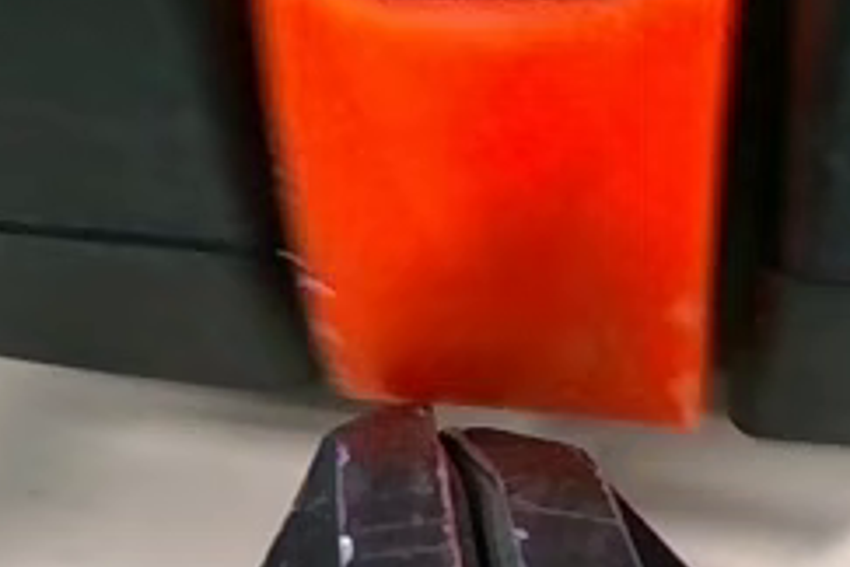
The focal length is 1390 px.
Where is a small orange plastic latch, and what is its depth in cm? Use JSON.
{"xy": [498, 152], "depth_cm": 8.5}
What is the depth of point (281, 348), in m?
0.11
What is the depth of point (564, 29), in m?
0.08
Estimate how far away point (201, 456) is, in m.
0.13
